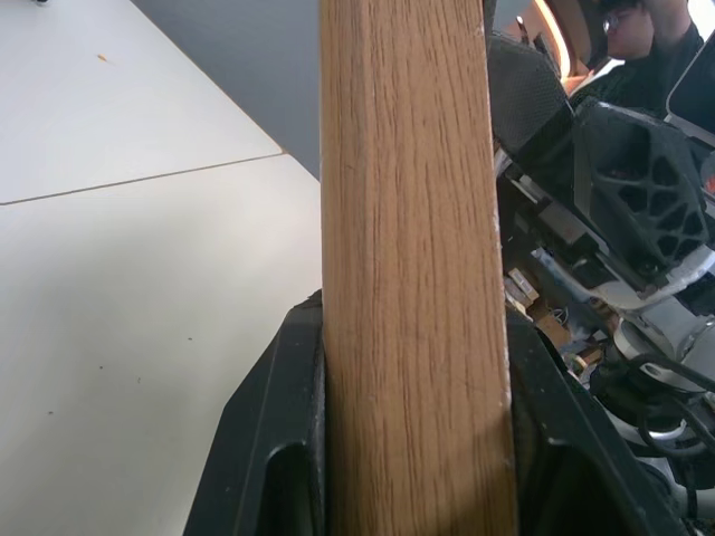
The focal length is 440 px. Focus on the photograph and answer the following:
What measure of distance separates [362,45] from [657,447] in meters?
0.336

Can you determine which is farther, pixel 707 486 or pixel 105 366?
pixel 707 486

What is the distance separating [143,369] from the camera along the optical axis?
23.3 cm

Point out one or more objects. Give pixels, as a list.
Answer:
- person (642,44)

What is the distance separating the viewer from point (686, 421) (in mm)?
280

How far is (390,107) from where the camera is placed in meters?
0.075

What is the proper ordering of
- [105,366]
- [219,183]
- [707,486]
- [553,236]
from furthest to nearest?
[219,183] > [707,486] > [105,366] > [553,236]

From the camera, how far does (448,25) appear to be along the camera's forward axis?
79 millimetres

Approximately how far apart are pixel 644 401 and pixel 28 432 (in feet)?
1.108

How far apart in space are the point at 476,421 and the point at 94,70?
1.607 ft

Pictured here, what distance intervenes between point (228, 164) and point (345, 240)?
17.43 inches

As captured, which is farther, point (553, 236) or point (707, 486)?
point (707, 486)

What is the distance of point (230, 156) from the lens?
0.498 m

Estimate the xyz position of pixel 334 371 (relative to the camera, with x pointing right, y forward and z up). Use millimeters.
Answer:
(-3, 68, -16)

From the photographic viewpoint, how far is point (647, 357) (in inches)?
10.45

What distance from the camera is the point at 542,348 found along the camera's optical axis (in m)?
0.074

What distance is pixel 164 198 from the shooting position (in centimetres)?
35.3

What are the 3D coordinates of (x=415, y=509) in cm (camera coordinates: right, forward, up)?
(0.8, 6.2, -3.4)
